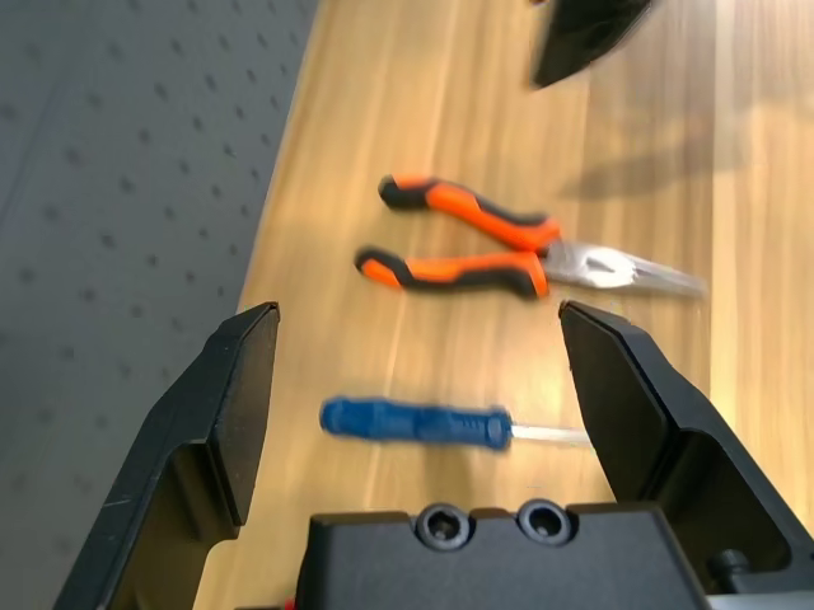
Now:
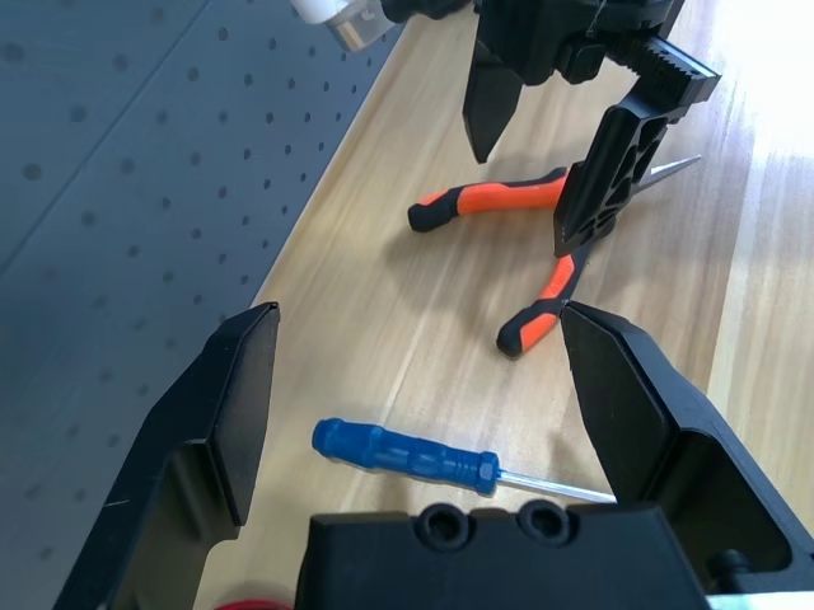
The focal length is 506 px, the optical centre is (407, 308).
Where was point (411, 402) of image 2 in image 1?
[410, 368]
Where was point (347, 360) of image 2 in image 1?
[340, 345]
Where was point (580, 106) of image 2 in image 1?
[518, 25]
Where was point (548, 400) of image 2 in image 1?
[546, 338]
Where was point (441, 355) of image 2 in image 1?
[431, 317]
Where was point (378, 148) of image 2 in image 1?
[324, 124]
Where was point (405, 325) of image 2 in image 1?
[388, 297]
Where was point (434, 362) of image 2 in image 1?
[425, 327]
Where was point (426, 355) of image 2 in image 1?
[416, 321]
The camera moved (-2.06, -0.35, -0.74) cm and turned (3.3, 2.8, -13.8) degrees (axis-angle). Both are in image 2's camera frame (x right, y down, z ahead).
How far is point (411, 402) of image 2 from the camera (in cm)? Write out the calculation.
In image 1: (410, 368)
Lens distortion: small
Corrected for the turn = (410, 368) rotated by (-3.3, -2.8, 13.8) degrees = (367, 394)
Disparity in x = 367 - 411 = -44 px
Pixels from centre = 367 - 407 = -40 px
Depth = (focal length * move right - pixels from centre * move ahead) / disparity = (506 * (-2.06) - (-40) * (-0.74)) / (-44) = (-1042.36 - 29.6) / (-44) = -1071.96 / (-44) = 24.4 cm
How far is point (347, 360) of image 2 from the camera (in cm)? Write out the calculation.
In image 1: (340, 345)
Lens distortion: small
Corrected for the turn = (340, 345) rotated by (-3.3, -2.8, 13.8) degrees = (304, 354)
Disparity in x = 304 - 347 = -43 px
Pixels from centre = 304 - 407 = -103 px
Depth = (focal length * move right - pixels from centre * move ahead) / disparity = (506 * (-2.06) - (-103) * (-0.74)) / (-43) = (-1042.36 - 76.22) / (-43) = -1118.58 / (-43) = 26.0 cm
